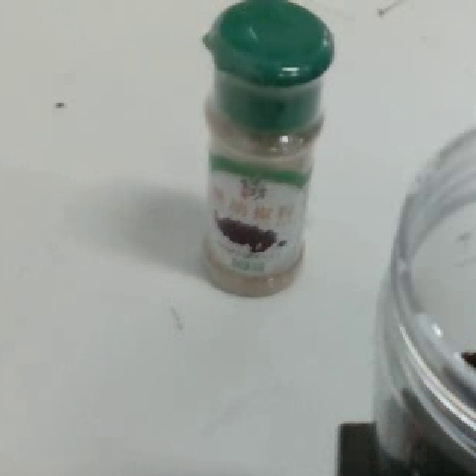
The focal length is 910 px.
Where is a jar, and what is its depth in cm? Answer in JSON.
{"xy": [270, 46], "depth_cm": 26.6}
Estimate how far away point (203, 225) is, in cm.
36.0
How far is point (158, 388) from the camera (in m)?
0.32
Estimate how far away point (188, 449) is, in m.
0.30
